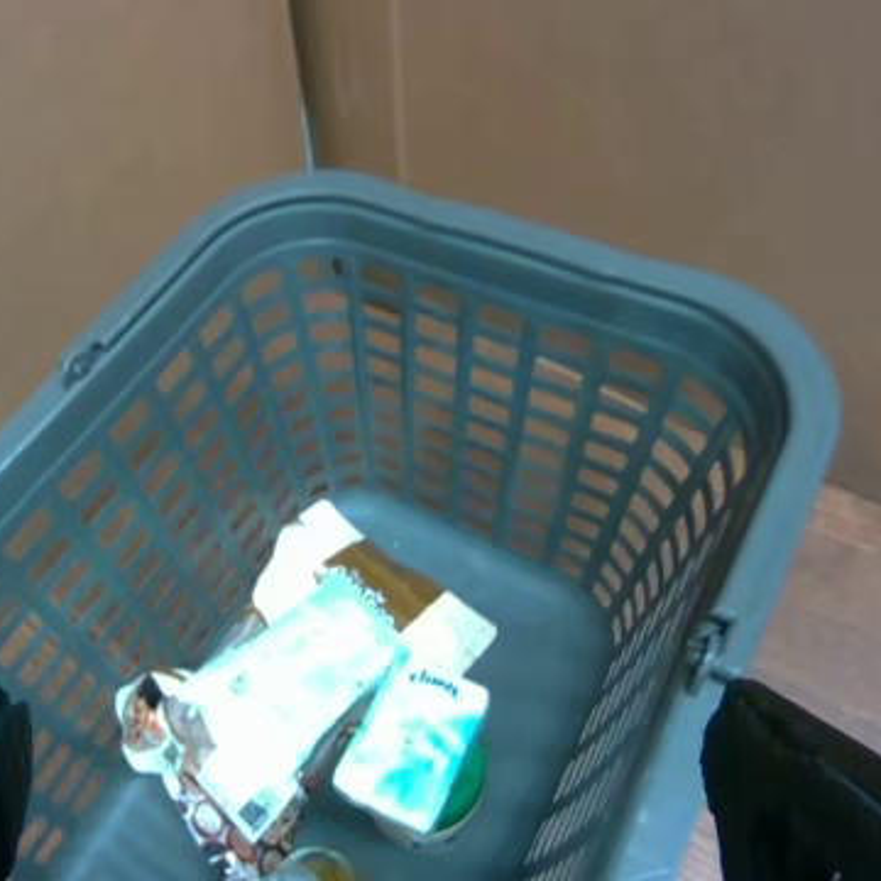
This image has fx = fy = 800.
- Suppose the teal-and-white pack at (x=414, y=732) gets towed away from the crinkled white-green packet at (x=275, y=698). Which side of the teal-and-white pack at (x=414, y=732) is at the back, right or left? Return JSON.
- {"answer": "left"}
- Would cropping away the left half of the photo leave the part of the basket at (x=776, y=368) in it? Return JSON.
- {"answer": "yes"}
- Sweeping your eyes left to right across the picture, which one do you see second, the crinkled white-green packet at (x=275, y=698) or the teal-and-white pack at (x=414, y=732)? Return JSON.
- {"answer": "the teal-and-white pack"}
